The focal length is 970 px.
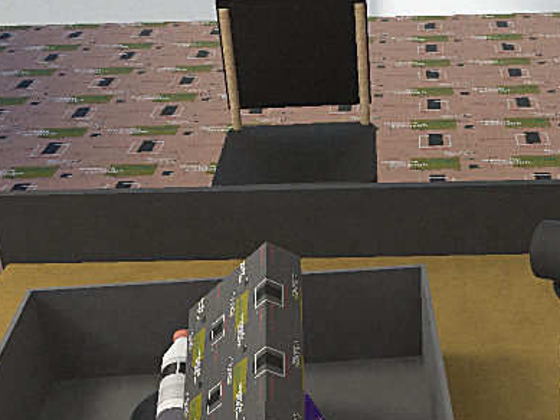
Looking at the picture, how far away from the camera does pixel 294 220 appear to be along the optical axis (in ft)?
5.97

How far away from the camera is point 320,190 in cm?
178.5

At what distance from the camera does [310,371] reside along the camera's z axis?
1.53m

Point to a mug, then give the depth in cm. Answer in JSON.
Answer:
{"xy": [559, 253], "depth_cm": 105.4}

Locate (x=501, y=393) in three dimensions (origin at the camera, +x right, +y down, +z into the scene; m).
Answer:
(0.335, 0.279, 1.437)

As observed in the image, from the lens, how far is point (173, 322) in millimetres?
1524

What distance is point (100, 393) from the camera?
1.54 metres

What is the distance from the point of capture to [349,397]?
1463 mm

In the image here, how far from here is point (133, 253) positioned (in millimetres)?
1897

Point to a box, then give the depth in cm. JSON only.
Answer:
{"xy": [248, 361], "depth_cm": 120.9}

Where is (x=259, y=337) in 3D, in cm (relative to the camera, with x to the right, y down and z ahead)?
(-2.4, 15.8, 120.8)

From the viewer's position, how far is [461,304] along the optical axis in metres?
1.66

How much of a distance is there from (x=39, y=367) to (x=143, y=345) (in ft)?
0.50

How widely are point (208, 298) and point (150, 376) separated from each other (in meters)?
0.26

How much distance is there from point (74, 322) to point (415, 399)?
1.751ft
